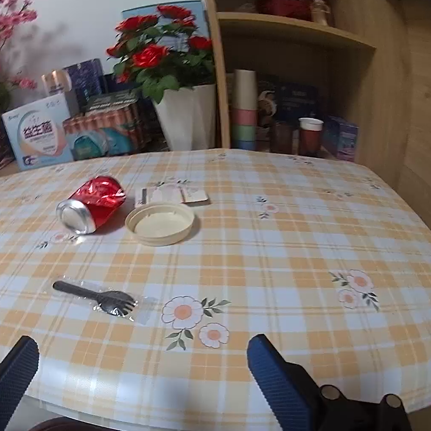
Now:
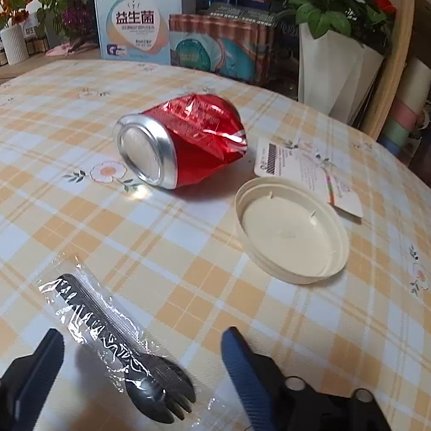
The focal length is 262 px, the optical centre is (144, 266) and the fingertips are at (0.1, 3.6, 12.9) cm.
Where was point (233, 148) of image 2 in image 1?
[118, 199]
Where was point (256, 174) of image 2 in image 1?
[135, 207]
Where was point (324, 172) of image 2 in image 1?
[179, 188]
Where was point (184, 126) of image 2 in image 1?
[91, 198]
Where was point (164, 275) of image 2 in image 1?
[103, 265]
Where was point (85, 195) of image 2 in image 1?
[51, 251]
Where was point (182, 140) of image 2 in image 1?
[92, 205]
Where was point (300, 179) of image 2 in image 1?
[161, 199]
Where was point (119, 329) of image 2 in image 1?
[90, 290]
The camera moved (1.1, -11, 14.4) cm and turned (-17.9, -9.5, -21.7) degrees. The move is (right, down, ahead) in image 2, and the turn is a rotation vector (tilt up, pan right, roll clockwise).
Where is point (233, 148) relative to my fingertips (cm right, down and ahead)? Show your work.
Same point in image 1: (118, 199)
Lens distortion: too large to triangulate
Depth ≈ 17.8 cm
Right of the camera ≈ 6.8 cm
Down from the camera ≈ -9.0 cm
From the fingertips = (right, down, depth) - fingertips = (6.8, -9.0, 17.8) - (0.1, 3.6, 12.9) = (6.7, -12.6, 4.9) cm
Between the fingers? no
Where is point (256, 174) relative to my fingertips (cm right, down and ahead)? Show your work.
Same point in image 1: (135, 207)
Lens distortion: too large to triangulate
Depth ≈ 19.1 cm
Right of the camera ≈ 9.2 cm
Down from the camera ≈ -7.5 cm
From the fingertips = (right, down, depth) - fingertips = (9.2, -7.5, 19.1) - (0.1, 3.6, 12.9) = (9.1, -11.1, 6.2) cm
Between the fingers? no
